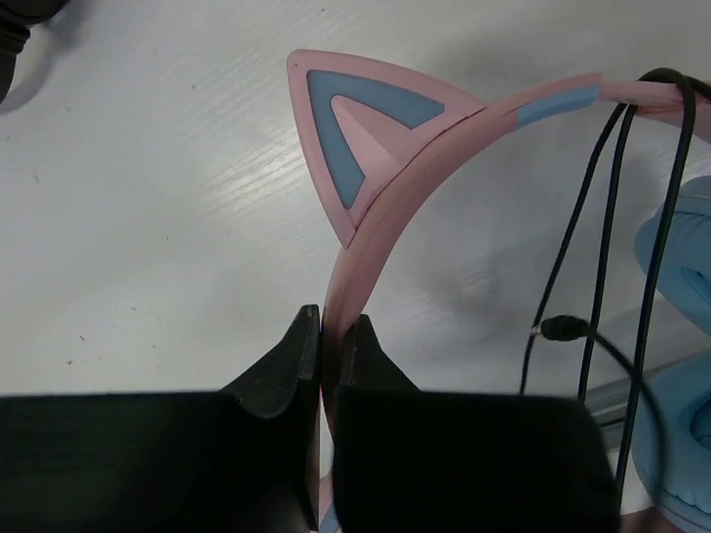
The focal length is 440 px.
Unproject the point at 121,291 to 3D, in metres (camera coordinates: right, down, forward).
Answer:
(-0.153, 0.014, 0.284)

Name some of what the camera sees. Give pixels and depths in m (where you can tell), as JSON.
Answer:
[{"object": "cat ear", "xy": [350, 133], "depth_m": 0.117}, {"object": "thin black cable", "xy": [603, 247]}, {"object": "light-blue ear cup", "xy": [678, 238]}]

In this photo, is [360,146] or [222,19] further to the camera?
[222,19]

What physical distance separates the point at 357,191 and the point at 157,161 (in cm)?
17.7

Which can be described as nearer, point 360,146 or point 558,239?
point 360,146

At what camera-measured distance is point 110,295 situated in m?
0.29

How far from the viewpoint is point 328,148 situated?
4.66 inches

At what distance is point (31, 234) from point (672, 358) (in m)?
0.40

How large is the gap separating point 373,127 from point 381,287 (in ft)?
0.49

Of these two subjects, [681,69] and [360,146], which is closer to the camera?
[360,146]

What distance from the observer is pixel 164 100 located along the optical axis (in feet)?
0.78

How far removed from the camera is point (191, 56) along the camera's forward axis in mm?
226

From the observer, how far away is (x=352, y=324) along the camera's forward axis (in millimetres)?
127

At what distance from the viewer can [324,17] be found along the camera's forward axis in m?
0.21

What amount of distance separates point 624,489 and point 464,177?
228mm

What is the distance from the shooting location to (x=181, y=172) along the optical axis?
0.819ft

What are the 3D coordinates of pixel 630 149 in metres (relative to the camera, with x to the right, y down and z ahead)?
(0.136, -0.060, 0.214)

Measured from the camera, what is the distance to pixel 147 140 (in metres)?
0.24
